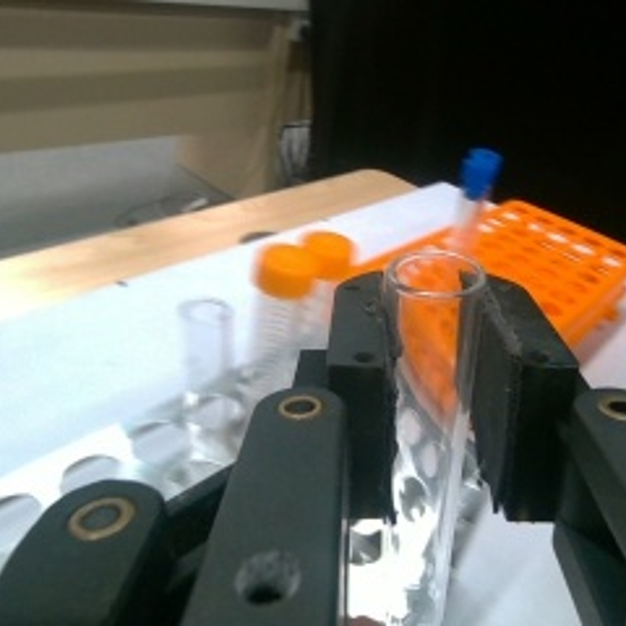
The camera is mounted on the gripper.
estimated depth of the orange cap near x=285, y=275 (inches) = 7
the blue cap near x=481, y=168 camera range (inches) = 12
